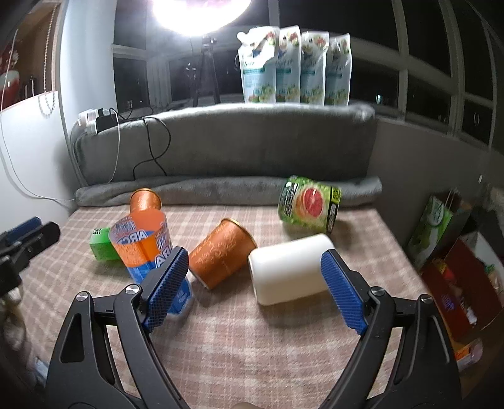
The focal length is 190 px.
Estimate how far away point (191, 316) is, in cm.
20.1
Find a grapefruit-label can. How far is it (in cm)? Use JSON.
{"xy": [307, 204], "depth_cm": 29.4}
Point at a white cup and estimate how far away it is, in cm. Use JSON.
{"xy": [290, 267], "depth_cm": 19.3}
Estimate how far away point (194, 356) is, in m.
0.155
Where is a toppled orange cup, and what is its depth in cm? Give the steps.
Position in the image: (220, 252)
Edges: (204, 238), (238, 270)
Size in pixels = √((238 − 204)² + (270 − 238)²) = 47 px
True size ≈ 6.1 cm
Distance from the camera = focal length × true size ÷ size in pixels = 190 × 6.1 ÷ 47 = 24.7 cm
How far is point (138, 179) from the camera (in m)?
0.435
